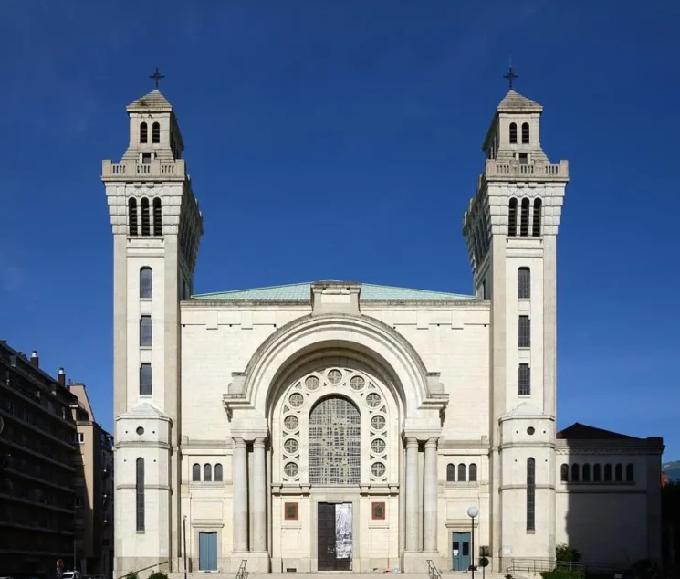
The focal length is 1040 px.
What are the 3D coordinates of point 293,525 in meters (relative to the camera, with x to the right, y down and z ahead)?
(-2.65, 13.45, 59.11)

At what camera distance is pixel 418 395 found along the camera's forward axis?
188ft

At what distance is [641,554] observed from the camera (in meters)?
57.3

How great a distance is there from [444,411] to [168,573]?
1740cm

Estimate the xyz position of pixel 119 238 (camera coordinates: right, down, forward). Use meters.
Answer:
(-12.39, -2.84, 58.24)

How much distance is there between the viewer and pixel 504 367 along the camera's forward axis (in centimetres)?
5739

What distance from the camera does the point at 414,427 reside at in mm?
57144

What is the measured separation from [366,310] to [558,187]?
42.1ft

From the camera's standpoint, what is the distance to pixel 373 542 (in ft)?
194

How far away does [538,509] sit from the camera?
181 feet

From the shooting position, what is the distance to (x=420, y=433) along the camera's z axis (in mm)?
57018

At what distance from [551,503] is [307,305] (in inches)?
684

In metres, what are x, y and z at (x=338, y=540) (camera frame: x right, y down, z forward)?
(-0.10, 14.26, 59.00)

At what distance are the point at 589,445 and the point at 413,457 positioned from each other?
10.0 metres

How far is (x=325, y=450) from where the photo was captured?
59.8 meters

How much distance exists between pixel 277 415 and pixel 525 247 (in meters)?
17.1

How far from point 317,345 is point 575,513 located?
1711 cm

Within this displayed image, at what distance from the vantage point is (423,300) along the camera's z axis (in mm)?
59525
